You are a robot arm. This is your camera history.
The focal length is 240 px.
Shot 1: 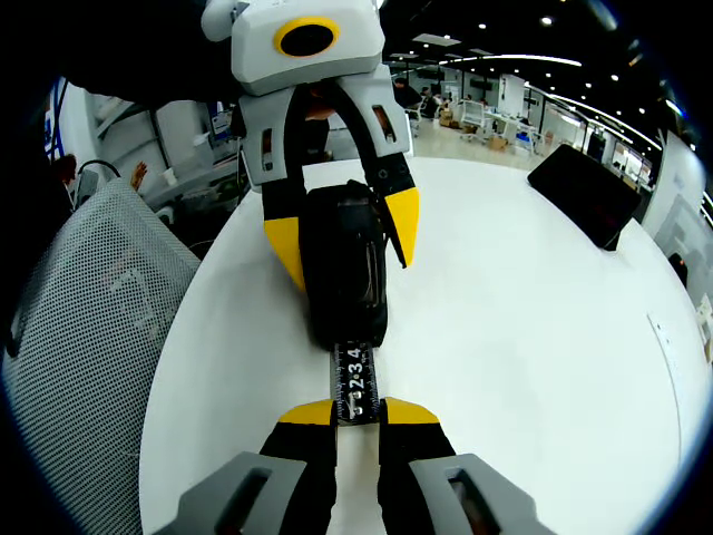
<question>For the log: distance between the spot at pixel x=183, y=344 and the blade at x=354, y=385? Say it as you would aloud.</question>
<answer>Six inches.</answer>
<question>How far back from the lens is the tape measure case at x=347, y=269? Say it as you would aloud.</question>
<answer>Five inches.</answer>
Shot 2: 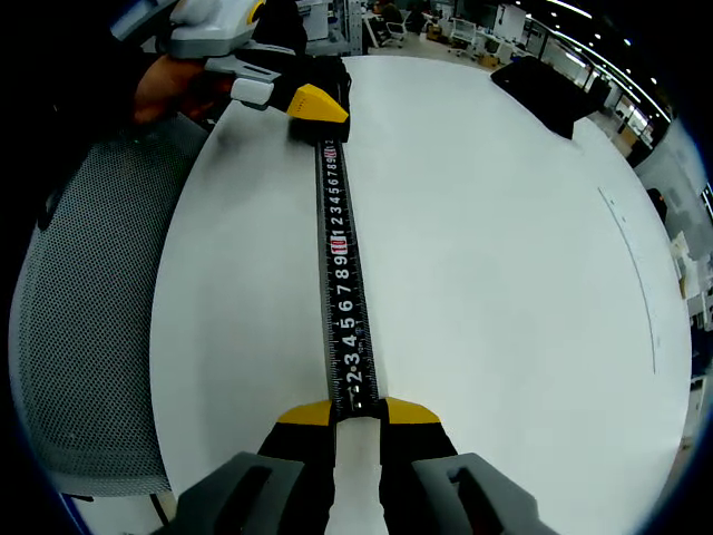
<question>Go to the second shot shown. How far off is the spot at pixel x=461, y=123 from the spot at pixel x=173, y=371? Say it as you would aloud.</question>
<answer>Fifteen inches.</answer>
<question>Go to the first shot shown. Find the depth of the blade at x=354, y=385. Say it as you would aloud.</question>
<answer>Five inches.</answer>
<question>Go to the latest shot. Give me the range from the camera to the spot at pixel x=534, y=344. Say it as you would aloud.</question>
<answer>Five inches.</answer>
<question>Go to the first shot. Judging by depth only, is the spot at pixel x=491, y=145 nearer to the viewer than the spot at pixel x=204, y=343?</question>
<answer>No.</answer>
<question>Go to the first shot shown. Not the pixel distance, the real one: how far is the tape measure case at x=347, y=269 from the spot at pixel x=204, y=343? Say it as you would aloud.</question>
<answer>Six inches.</answer>
